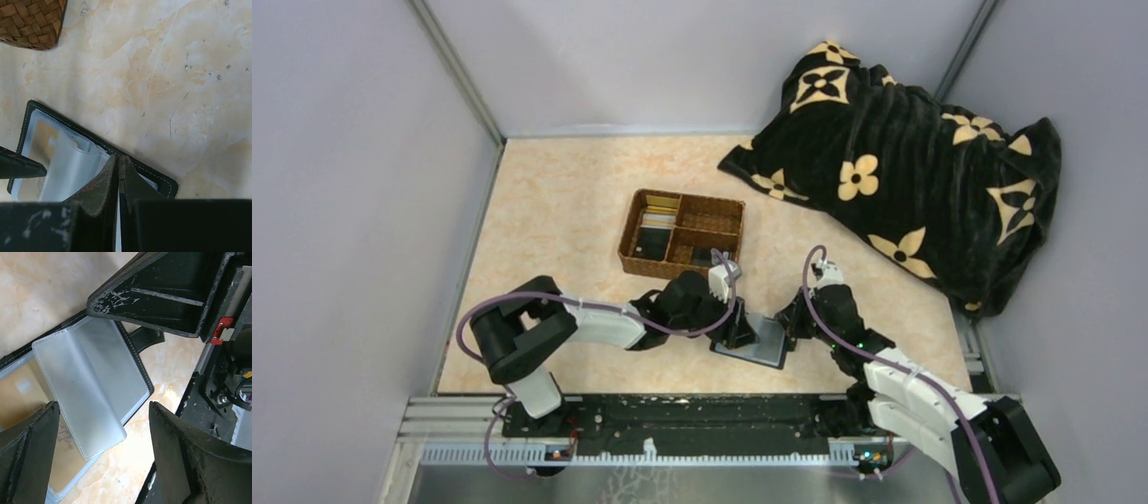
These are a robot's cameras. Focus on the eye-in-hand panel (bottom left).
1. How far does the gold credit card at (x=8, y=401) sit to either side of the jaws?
59 mm to the left
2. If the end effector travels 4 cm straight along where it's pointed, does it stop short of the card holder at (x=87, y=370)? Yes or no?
no
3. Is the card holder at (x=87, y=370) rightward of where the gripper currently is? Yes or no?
no
